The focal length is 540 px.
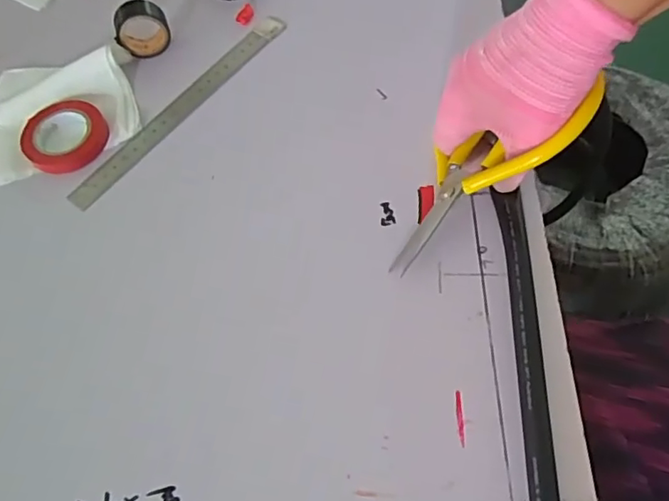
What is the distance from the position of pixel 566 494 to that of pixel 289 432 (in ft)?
0.955

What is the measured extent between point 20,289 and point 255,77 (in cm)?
32.1

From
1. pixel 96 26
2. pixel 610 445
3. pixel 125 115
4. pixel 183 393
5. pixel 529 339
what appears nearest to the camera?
pixel 529 339

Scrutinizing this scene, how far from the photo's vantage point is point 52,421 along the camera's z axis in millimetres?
490

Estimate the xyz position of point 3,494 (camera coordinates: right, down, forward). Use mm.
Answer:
(-266, 197, 434)

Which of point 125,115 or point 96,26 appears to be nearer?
point 125,115

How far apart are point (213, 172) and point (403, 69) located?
0.228 m

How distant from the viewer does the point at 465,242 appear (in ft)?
1.128

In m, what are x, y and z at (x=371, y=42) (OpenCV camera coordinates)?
(0.037, -0.206, 0.534)

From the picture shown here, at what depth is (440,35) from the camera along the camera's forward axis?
51.8 centimetres

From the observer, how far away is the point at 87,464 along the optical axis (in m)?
0.469

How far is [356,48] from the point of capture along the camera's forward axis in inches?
21.15

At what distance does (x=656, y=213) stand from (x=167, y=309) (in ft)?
2.572

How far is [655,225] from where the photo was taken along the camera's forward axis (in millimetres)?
874

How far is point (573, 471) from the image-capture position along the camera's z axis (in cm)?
28.7

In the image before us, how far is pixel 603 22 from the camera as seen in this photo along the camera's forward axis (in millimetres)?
266

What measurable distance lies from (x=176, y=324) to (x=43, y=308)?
0.431 feet

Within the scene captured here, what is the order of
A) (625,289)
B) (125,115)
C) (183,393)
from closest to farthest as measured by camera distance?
(125,115) → (183,393) → (625,289)

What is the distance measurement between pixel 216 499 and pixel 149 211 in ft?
0.989

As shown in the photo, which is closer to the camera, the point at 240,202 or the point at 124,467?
the point at 124,467

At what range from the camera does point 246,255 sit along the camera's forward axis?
594 mm

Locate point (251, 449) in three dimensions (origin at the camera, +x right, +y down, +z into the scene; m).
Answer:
(-0.077, 0.185, 0.501)

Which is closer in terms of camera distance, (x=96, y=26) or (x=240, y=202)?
(x=96, y=26)
